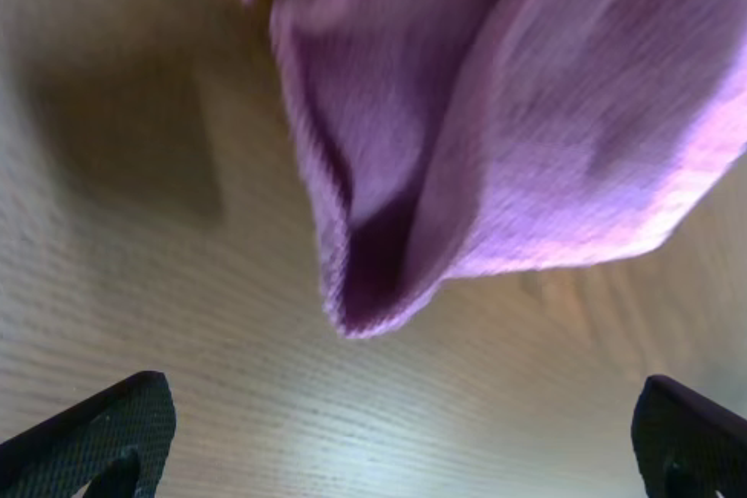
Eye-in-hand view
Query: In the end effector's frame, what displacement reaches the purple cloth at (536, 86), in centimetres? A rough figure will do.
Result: 3 right, 5 up and 4 forward
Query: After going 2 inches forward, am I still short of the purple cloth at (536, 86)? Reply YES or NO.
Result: NO
